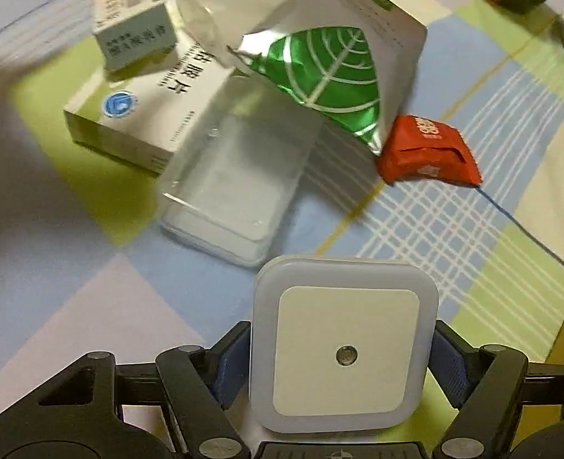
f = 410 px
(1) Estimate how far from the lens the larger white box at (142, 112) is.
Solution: 19.4 centimeters
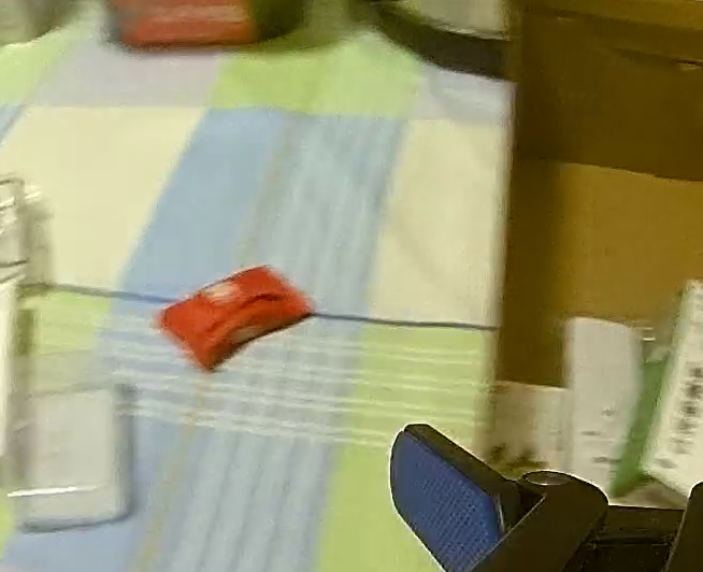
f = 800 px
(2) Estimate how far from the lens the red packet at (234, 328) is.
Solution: 42.2 centimeters
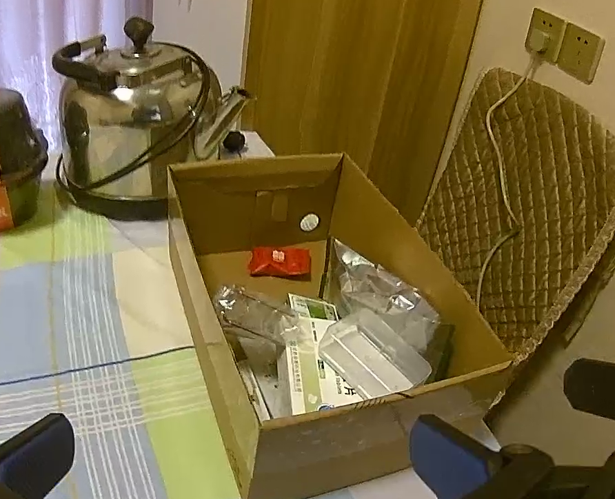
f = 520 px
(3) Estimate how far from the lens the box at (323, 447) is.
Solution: 34.1 centimeters
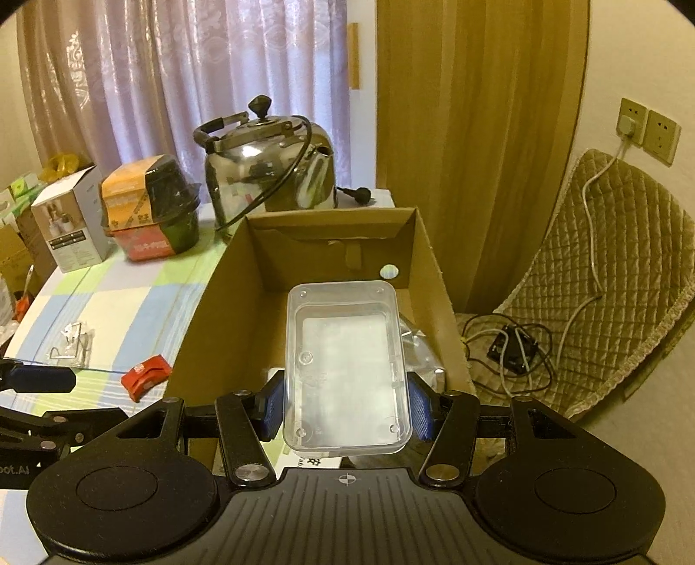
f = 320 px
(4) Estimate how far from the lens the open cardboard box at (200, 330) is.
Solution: 26.2 centimeters
